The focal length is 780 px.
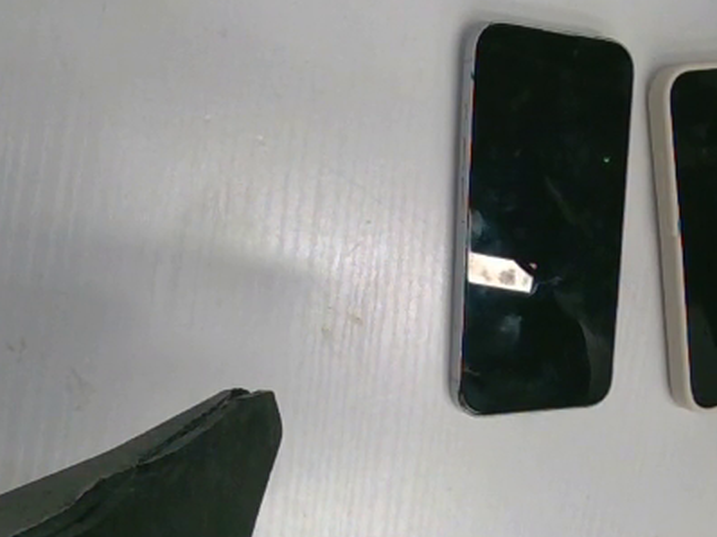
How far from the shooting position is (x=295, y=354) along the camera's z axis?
0.893 ft

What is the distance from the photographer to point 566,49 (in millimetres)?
287

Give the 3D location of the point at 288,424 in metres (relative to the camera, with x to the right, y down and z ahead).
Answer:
(-0.023, 0.054, 0.273)

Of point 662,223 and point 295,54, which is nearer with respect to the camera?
point 295,54

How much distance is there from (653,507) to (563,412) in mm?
69

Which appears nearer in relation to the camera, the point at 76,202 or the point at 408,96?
the point at 76,202

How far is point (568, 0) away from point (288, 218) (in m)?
0.14

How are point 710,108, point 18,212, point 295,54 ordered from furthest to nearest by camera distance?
point 710,108 > point 295,54 > point 18,212

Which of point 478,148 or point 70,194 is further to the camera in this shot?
point 478,148

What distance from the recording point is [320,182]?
0.27 metres

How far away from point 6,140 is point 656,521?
11.26 inches

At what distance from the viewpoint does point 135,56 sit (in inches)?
9.90

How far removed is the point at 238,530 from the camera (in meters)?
0.14

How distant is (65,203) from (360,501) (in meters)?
0.14

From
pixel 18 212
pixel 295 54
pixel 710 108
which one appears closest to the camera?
pixel 18 212

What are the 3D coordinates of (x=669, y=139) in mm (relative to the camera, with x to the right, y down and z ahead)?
(126, -53, 303)

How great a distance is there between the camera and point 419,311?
0.934ft

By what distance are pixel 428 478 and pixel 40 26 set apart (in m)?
0.19

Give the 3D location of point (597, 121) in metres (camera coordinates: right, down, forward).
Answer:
(0.092, -0.057, 0.294)

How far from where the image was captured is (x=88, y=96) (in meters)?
0.25

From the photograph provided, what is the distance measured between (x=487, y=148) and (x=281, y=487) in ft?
0.46

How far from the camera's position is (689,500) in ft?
1.09

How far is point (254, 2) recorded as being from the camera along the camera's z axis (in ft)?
0.85
